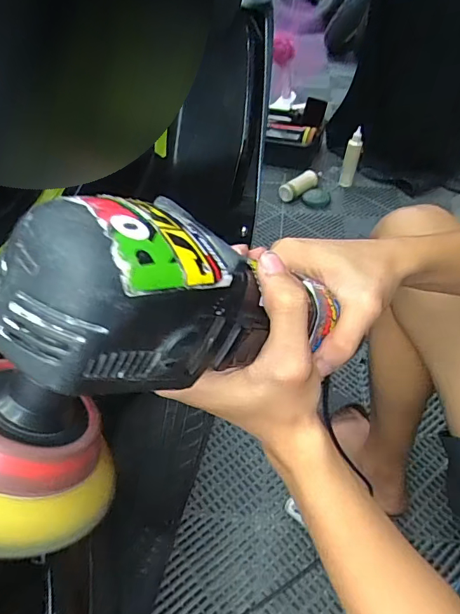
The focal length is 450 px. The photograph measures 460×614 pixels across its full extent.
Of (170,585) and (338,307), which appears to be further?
(170,585)

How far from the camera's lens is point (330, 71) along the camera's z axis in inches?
100.08

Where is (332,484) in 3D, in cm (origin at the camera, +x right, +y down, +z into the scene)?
(6.2, 10.7, 27.1)

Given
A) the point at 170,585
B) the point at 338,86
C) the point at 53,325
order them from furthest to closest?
1. the point at 338,86
2. the point at 170,585
3. the point at 53,325

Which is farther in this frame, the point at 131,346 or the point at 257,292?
the point at 257,292

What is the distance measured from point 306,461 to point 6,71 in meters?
0.637

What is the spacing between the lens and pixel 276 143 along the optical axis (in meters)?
1.659

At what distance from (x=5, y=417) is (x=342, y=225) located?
4.613ft

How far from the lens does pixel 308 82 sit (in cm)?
248.4

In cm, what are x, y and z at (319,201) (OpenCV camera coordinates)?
(31.4, -36.7, 156.9)

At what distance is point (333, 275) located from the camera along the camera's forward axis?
311mm

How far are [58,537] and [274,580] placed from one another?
2.174ft

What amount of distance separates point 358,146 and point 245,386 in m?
1.520

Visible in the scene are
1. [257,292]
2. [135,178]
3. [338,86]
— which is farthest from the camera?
[338,86]

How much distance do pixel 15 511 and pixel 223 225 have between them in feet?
1.610

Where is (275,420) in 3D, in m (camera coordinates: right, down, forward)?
(0.026, 0.065, 0.257)

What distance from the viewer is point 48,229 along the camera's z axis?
6.01 inches

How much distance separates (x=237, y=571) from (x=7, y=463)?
27.14 inches

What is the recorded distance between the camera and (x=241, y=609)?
696 millimetres

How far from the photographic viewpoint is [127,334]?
0.157 metres

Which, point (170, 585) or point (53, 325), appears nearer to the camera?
point (53, 325)

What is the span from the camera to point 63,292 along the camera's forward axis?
146mm

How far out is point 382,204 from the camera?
158.1 cm
